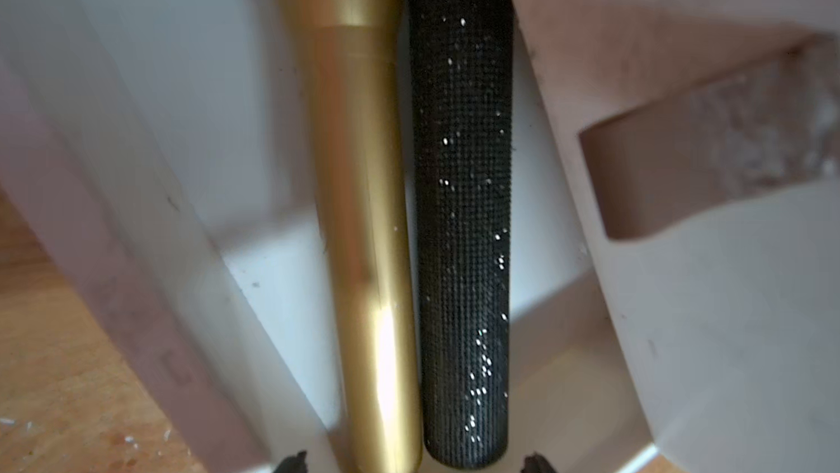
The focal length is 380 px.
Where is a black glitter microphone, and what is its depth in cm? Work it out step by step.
Position in the image: (466, 225)
Opposite edges: (415, 204), (511, 201)
Size in the image = sqrt((511 - 415)^2 + (204 - 201)^2) = 96 px
Actual size: about 3.8 cm
Distance = focal length * actual size / size in the image = 380 * 3.8 / 96 = 15.0 cm
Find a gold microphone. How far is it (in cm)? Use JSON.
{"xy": [367, 225], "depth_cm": 13.4}
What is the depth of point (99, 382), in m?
0.153
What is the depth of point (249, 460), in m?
0.102
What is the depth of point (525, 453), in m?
0.170
